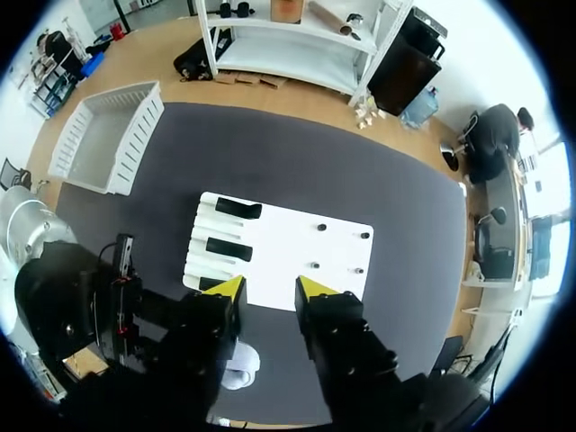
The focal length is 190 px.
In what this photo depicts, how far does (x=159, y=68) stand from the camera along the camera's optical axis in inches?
49.52

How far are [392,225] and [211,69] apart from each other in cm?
158.6

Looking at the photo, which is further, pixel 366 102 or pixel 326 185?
pixel 366 102

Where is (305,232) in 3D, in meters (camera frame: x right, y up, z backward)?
(0.045, -0.035, -0.294)

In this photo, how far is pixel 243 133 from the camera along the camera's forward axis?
326 millimetres

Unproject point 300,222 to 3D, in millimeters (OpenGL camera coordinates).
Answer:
(37, -20, -296)

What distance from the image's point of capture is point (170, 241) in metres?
0.277

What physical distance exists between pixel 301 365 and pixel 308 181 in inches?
13.08

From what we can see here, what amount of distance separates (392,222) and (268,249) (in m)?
0.240

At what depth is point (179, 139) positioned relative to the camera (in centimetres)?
31.5

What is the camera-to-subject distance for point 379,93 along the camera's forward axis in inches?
45.48

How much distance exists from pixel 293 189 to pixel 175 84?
167.1 centimetres

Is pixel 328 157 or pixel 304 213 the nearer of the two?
pixel 304 213

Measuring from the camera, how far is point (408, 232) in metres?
0.316

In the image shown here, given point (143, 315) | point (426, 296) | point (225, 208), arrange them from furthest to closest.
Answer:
point (426, 296) → point (225, 208) → point (143, 315)

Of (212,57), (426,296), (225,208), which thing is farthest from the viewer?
(212,57)

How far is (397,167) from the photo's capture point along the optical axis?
1.125 feet

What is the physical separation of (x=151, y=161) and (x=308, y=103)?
4.188ft

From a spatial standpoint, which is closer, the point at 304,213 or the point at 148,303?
the point at 148,303

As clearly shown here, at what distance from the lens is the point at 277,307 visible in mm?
268

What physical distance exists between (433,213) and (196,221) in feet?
1.616

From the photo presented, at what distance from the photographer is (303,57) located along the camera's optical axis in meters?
1.175

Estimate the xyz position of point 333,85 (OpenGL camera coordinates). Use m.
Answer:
(0.418, 0.921, -1.138)
